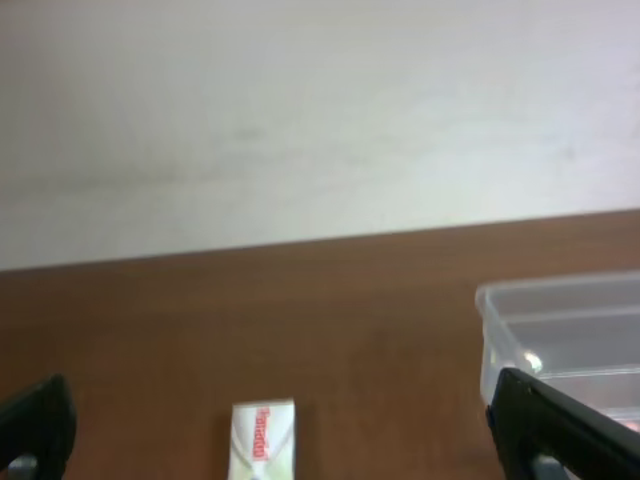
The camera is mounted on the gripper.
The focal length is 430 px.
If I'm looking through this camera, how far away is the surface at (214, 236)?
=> Around 646 mm
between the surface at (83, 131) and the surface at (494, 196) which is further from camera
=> The surface at (494, 196)
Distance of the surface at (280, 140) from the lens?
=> Around 591 mm
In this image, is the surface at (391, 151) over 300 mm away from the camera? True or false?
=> True
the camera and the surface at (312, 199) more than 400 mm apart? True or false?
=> True
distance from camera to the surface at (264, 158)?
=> Around 599 mm
